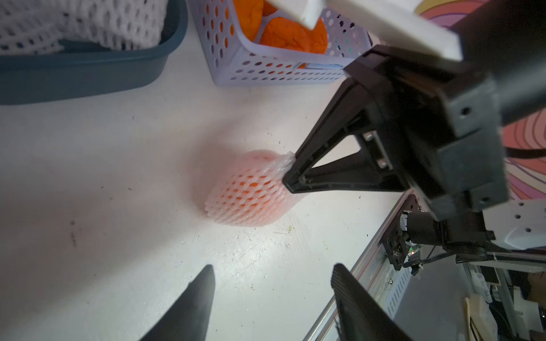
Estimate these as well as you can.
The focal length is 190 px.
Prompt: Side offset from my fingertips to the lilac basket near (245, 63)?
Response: 1.1 inches to the left

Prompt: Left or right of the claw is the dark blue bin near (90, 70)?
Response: left

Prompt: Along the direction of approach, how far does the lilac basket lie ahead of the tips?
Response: 5.9 inches

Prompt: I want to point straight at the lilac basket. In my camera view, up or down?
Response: up

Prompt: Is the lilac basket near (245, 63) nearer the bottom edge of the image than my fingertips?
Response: no

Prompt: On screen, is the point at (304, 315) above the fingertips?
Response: no

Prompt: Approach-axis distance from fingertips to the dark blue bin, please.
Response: 2.6 inches

